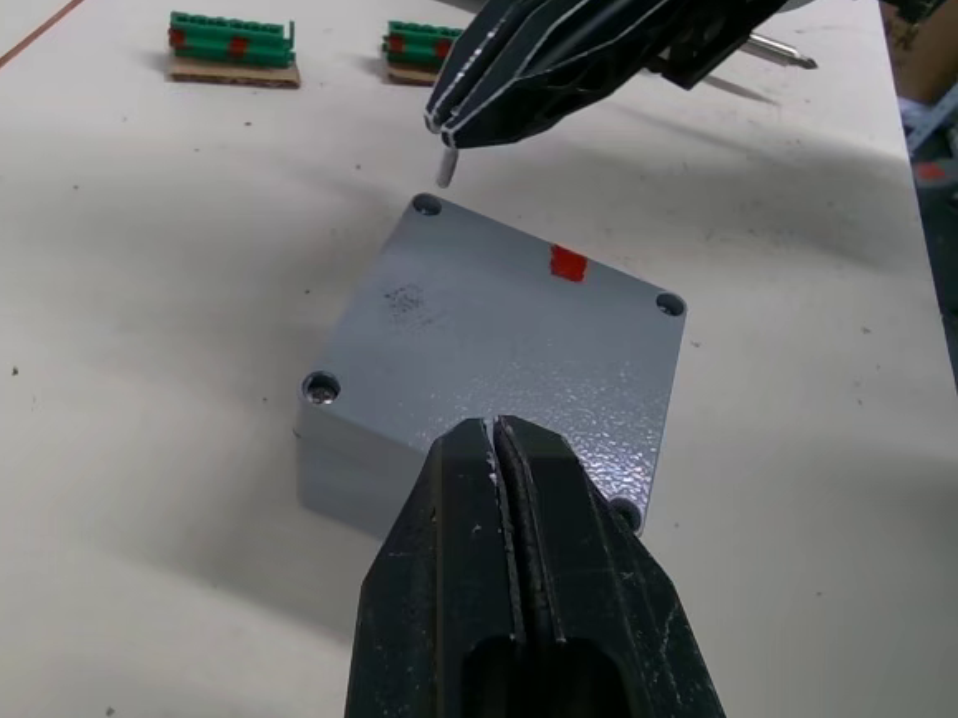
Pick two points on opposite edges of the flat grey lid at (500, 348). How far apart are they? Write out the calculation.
True size ≈ 7.5 cm
Edge pixels: (352, 299), (668, 404)
Size in pixels = √((668 - 352)² + (404 - 299)²) = 333 px
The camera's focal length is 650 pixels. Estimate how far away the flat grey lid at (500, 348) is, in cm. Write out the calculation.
Distance from the camera = focal length · true size / size in pixels = 650 · 7.5 / 333 = 14.6 cm
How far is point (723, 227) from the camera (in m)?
0.276
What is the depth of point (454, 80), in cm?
13.6
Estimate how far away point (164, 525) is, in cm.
16.4
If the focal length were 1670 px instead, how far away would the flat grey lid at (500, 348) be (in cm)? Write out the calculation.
Distance from the camera = focal length · true size / size in pixels = 1670 · 7.5 / 333 = 37.6 cm
